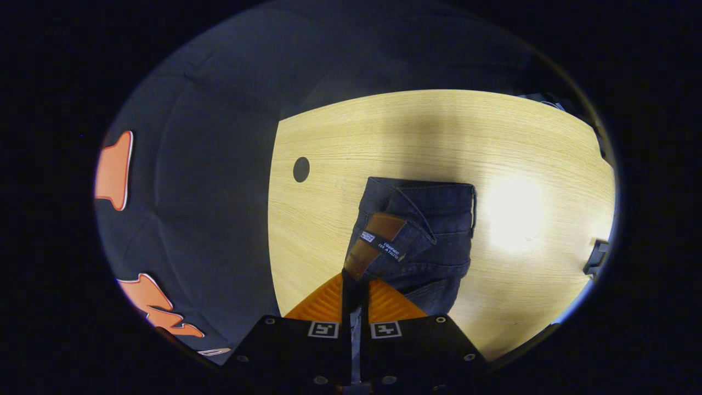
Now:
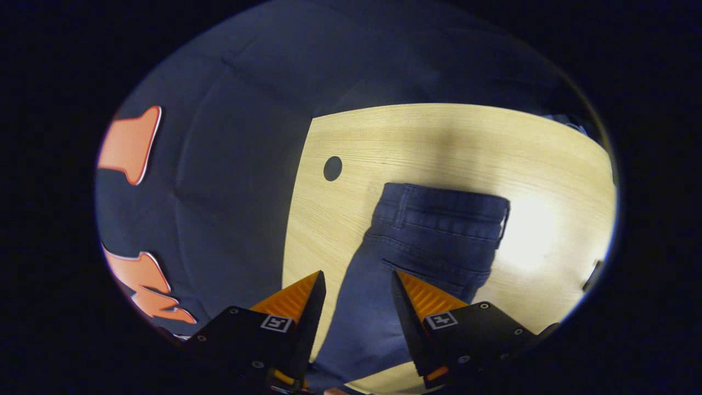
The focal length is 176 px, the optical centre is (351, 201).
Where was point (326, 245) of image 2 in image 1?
[305, 246]
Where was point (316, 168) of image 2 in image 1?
[285, 170]
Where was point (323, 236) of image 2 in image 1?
[301, 237]
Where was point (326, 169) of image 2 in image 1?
[295, 171]
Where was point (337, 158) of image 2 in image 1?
[304, 158]
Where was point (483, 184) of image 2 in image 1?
[452, 169]
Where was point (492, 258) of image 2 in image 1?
[469, 247]
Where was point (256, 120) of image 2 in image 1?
[223, 129]
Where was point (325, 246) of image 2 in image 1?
[305, 247]
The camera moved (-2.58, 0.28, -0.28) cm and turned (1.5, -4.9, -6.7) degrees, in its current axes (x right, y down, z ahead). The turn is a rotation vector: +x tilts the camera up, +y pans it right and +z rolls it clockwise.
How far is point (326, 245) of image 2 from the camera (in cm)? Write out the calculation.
In image 1: (305, 246)
Lens distortion: too large to triangulate
Depth ≈ 37.3 cm
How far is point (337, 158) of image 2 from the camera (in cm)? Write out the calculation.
In image 1: (304, 158)
Lens distortion: too large to triangulate
Depth ≈ 37.8 cm
